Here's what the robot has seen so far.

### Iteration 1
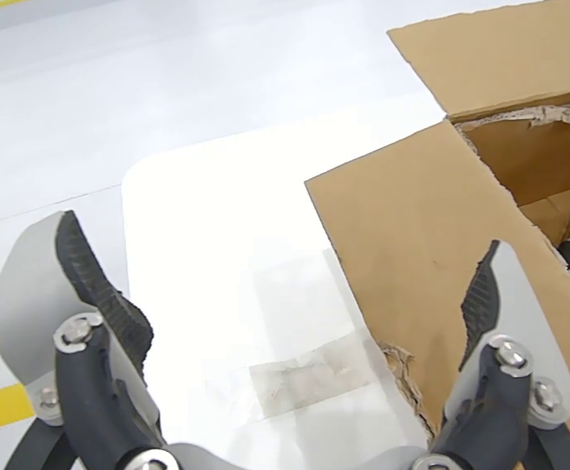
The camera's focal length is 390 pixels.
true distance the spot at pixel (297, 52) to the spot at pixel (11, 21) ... 1.59 m

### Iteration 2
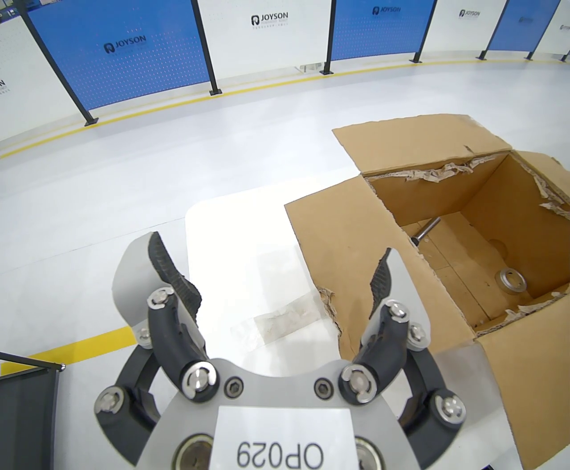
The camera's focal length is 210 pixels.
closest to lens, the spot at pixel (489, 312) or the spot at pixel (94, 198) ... The spot at pixel (489, 312)
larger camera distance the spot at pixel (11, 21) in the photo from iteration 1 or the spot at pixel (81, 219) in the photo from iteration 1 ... The spot at pixel (11, 21) in the photo from iteration 1

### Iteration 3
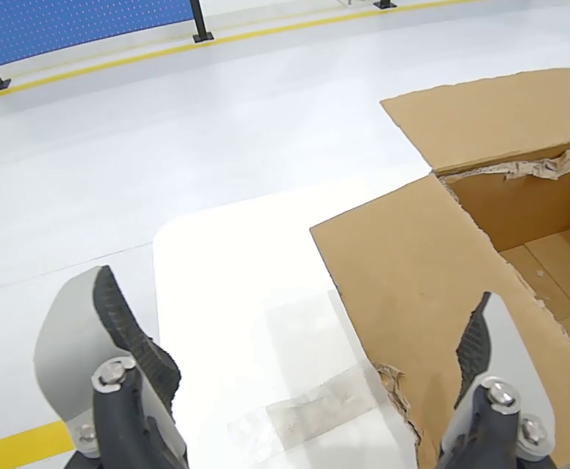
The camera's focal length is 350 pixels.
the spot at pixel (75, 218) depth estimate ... 1.48 m

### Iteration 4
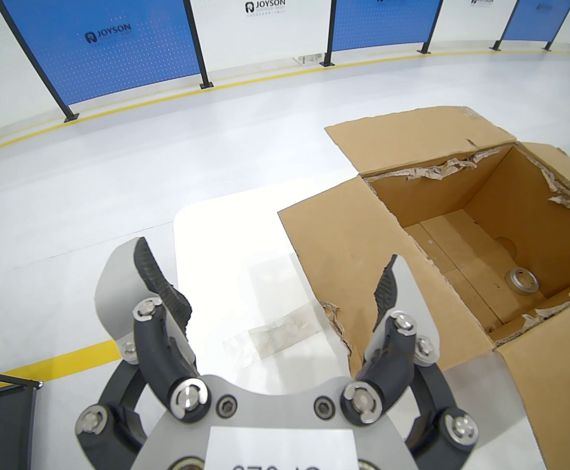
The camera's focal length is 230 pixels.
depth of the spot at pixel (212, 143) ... 1.77 m
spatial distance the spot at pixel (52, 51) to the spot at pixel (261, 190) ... 2.72 m
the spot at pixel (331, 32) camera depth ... 2.49 m

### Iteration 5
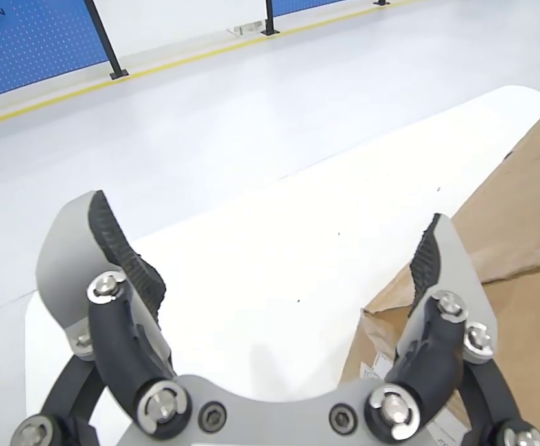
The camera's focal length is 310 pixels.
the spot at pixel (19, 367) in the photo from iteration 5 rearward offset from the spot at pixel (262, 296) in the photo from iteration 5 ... 0.62 m
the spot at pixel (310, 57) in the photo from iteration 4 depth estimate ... 2.65 m
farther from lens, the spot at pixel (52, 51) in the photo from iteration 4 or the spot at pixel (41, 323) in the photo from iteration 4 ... The spot at pixel (52, 51) in the photo from iteration 4
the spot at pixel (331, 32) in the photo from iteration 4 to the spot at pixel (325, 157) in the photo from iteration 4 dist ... 1.83 m
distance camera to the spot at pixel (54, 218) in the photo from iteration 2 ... 1.37 m
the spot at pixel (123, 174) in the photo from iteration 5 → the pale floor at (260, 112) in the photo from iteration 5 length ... 0.86 m
